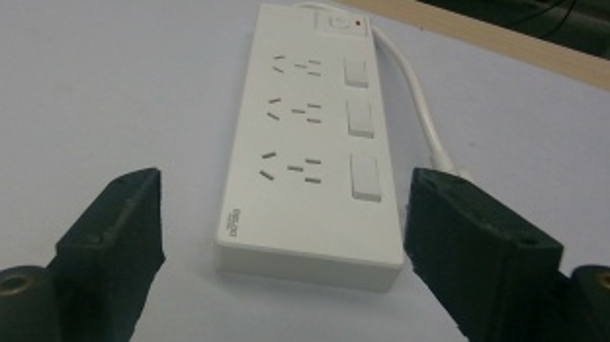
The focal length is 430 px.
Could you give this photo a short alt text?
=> White power strip between dark gripper jaws
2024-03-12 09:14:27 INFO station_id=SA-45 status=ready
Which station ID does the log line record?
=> The log line records the station ID SA-45.
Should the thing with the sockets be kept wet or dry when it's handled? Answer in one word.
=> Dry
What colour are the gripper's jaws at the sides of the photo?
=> Very dark, blackish green
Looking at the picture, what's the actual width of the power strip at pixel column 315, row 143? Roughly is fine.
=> 8cm
